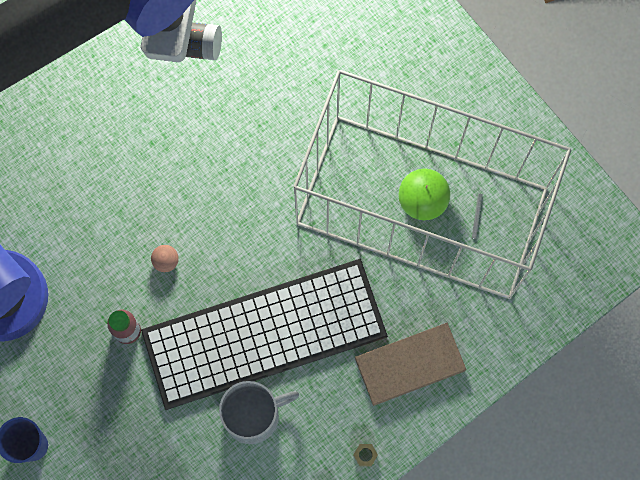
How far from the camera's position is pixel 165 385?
1966 millimetres

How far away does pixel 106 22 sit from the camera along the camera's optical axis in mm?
1467

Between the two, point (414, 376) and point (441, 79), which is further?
point (441, 79)

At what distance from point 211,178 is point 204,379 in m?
0.325

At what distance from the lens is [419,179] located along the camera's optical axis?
198.8 cm

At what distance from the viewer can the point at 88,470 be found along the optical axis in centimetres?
195.2

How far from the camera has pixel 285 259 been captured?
2031mm

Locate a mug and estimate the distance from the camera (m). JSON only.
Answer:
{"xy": [252, 411], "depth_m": 1.969}

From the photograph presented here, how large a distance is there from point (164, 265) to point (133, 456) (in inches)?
11.56

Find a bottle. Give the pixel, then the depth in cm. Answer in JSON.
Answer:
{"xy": [124, 326], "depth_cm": 191.6}

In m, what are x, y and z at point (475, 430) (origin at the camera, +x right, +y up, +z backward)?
(0.328, -0.402, -2.731)

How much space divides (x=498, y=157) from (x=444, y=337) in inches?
12.25

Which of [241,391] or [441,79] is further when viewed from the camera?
[441,79]

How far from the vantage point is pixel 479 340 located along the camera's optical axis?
6.562 feet

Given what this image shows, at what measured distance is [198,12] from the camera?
2.133 metres

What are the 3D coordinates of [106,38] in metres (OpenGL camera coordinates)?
(-0.350, 0.331, -2.122)

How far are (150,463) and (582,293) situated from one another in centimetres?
71.6

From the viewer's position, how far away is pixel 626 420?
8.975 feet
